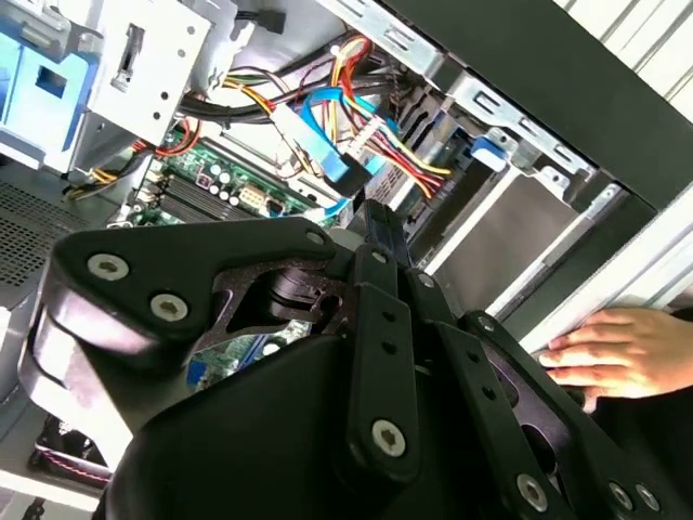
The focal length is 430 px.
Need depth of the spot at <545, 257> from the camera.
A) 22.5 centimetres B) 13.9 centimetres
A

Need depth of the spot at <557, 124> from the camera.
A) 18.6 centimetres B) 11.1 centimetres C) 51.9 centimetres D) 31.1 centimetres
A

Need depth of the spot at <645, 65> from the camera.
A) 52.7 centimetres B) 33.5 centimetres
B

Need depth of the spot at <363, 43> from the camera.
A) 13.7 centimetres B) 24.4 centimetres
B

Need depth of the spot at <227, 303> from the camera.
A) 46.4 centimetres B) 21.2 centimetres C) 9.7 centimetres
C

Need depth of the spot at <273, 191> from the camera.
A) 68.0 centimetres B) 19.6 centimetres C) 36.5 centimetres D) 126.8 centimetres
C

